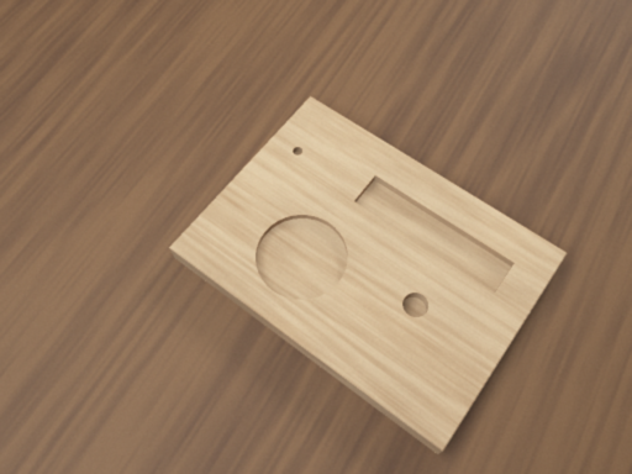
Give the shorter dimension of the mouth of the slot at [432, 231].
1.9 centimetres
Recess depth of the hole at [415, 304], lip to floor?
0.7 centimetres
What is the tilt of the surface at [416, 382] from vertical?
90 deg
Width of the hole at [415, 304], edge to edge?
1.2 centimetres
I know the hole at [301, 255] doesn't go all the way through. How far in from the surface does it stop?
0.4 centimetres
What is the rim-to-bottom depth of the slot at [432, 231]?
0.5 centimetres
